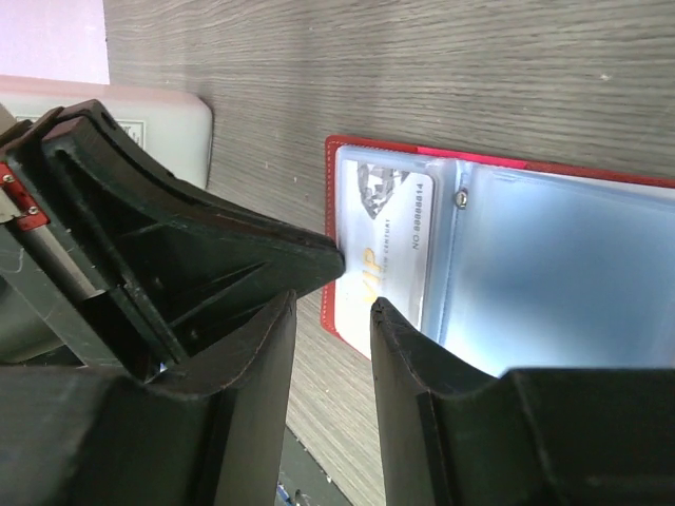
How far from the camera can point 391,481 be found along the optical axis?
0.088 metres

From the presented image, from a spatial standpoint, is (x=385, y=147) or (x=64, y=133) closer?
(x=64, y=133)

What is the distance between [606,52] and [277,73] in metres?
0.173

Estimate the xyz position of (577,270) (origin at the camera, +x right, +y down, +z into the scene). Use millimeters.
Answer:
(69, 5, 118)

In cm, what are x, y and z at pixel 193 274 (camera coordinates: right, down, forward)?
(-5.8, 0.9, 16.5)

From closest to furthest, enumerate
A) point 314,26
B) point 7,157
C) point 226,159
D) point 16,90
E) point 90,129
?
point 7,157 → point 90,129 → point 314,26 → point 16,90 → point 226,159

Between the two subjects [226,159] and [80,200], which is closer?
[80,200]

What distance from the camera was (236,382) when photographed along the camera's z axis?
70 mm

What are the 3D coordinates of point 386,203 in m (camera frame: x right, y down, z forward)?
(0.019, -0.020, 0.167)

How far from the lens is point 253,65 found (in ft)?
0.843

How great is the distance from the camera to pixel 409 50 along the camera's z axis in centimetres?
16.0

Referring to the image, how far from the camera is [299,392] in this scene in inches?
10.59

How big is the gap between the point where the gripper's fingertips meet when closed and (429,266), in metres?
0.039

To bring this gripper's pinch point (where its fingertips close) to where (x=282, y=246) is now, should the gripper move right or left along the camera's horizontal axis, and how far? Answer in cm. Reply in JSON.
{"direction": "left", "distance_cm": 2.1}

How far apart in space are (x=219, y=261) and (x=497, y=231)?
0.105 m

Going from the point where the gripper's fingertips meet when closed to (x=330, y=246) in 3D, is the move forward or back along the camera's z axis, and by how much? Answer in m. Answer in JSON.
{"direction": "forward", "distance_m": 0.042}

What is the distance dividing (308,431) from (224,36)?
27.3cm

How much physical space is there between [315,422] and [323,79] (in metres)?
0.200

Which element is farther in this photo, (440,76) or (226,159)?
(226,159)

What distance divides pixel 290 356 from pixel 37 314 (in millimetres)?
86

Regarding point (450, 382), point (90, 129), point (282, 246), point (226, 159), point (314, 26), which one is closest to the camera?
point (450, 382)

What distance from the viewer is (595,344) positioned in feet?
0.386

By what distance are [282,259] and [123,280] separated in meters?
0.061

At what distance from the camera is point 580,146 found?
0.117 m

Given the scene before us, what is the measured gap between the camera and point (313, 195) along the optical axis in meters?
0.225

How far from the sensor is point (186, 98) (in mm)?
311

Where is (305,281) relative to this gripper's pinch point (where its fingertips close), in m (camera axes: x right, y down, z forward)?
(-0.012, -0.005, 0.037)
